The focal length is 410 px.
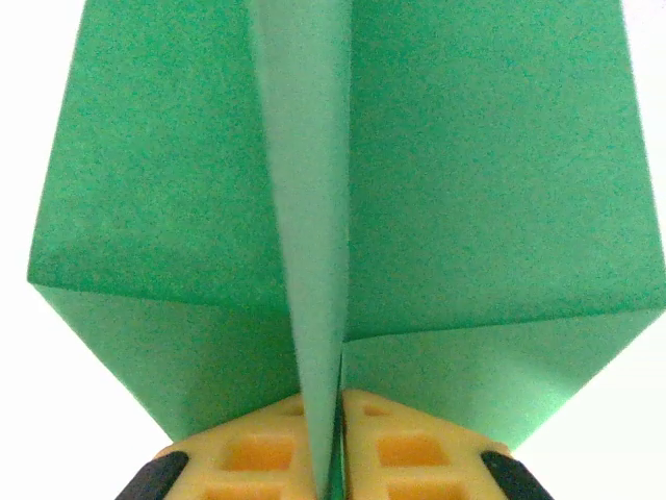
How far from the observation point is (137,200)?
6.6 cm

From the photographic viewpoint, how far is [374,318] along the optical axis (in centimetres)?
7.6

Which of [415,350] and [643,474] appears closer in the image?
[415,350]

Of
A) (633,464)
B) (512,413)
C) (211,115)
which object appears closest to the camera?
(211,115)

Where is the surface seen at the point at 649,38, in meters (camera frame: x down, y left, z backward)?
(-0.046, -0.068, -0.087)

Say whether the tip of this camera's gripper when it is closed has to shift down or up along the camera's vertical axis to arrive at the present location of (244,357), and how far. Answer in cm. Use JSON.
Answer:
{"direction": "up", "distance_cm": 1.7}

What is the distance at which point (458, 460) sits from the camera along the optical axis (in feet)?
0.20

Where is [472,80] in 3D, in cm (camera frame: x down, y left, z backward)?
(-2.9, -2.4, -6.9)

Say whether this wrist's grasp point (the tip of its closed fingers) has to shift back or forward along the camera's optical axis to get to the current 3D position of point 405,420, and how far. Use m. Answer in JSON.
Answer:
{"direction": "back", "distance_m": 0.019}

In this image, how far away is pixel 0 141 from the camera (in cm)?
8.9

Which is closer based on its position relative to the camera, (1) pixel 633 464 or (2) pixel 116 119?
(2) pixel 116 119

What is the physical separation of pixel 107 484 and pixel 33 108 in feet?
0.34

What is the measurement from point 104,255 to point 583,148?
8.3cm

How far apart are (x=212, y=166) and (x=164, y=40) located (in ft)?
0.07

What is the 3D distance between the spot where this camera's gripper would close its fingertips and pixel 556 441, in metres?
0.06

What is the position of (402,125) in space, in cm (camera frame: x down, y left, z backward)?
(-2.2, -1.2, -7.0)

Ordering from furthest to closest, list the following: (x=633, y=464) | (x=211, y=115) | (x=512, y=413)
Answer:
(x=633, y=464) → (x=512, y=413) → (x=211, y=115)

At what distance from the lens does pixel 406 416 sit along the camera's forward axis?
0.08 m

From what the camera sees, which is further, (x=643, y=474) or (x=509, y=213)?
(x=643, y=474)

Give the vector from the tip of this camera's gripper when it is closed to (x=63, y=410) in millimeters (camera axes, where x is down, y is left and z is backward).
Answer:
(8, 74, -18)

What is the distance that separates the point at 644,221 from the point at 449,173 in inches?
1.39

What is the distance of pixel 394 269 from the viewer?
2.92 inches

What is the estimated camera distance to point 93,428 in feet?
0.37

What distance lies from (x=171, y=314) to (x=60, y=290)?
1.8 centimetres

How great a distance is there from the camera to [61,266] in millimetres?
67

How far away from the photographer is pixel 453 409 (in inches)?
3.42
